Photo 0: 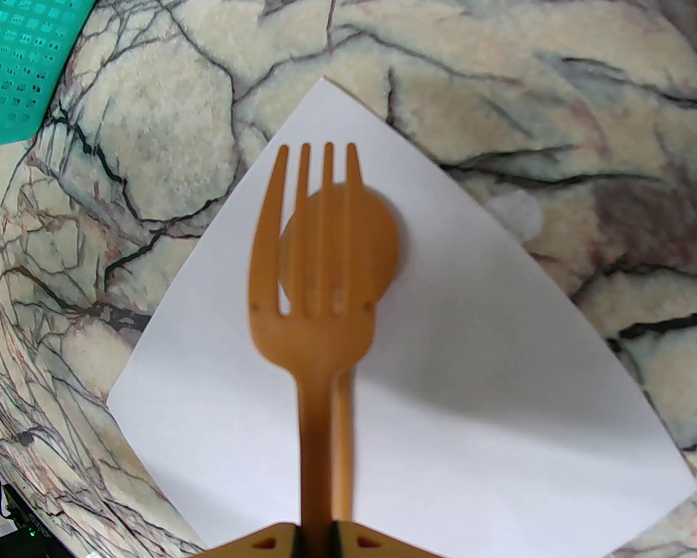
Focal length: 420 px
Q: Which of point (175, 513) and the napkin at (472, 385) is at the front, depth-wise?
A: The napkin at (472, 385).
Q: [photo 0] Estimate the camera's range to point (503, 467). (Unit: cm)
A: 12.0 cm.
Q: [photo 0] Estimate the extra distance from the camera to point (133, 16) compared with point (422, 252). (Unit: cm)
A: 5.0 cm.
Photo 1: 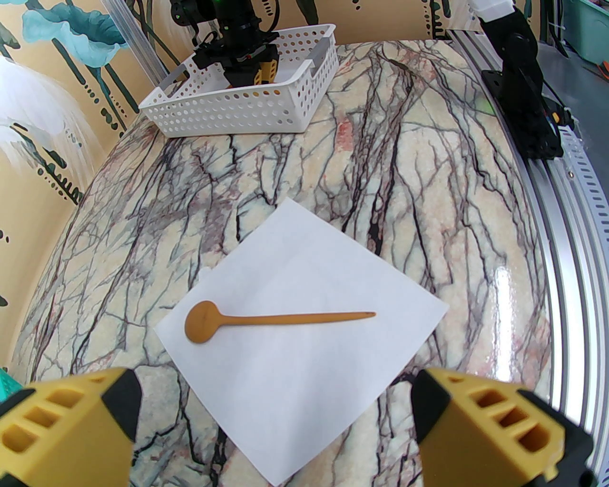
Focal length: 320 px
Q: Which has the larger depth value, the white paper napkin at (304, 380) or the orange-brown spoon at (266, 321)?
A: The orange-brown spoon.
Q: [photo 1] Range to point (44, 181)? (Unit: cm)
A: 47.7 cm.
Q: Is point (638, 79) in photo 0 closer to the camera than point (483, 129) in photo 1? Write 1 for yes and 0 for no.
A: 1
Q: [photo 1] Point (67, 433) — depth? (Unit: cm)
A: 4.8 cm.
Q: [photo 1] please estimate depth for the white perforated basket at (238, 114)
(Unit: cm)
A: 40.5 cm.
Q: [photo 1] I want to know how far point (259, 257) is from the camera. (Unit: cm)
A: 31.2 cm.
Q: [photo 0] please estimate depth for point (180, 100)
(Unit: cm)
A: 16.4 cm.
